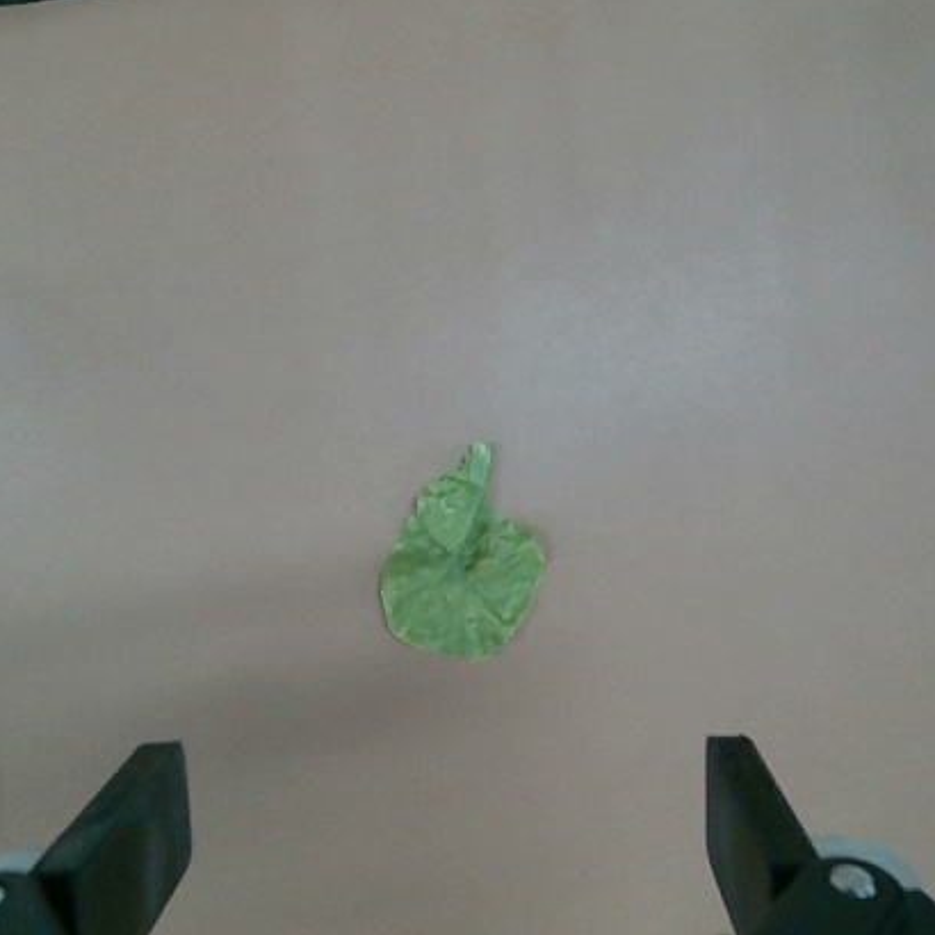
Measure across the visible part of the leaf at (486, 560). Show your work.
Real size ≈ 10.5 cm
Edges: (404, 524), (539, 584)
Size in the image = √((539 − 404)² + (584 − 524)²) = 148 px
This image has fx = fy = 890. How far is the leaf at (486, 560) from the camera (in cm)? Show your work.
Depth = focal length × real size / size in the image = 890 × 10.5 / 148 = 63.1 cm
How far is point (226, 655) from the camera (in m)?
0.623
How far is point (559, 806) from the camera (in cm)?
62.3
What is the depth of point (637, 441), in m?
0.625
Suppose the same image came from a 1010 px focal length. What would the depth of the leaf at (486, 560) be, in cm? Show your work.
Depth = focal length × real size / size in the image = 1010 × 10.5 / 148 = 71.7 cm
